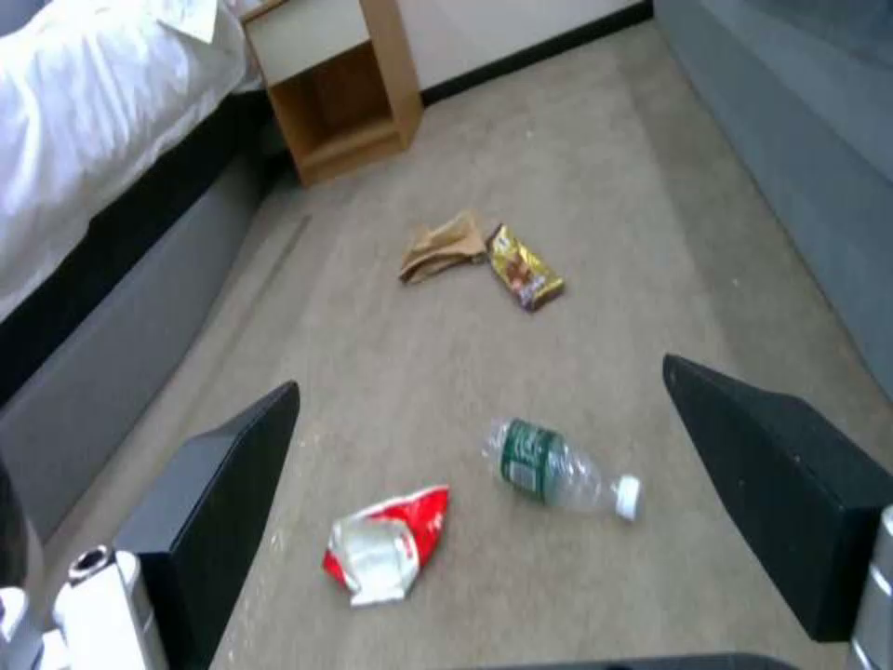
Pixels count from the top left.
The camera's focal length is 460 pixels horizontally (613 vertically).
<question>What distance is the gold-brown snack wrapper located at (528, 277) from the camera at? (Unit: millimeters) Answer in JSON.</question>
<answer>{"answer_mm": 804}</answer>
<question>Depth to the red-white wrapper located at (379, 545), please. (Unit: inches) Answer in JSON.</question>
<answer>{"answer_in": 21}</answer>
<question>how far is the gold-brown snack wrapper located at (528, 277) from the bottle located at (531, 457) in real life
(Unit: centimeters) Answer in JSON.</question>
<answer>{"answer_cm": 35}</answer>
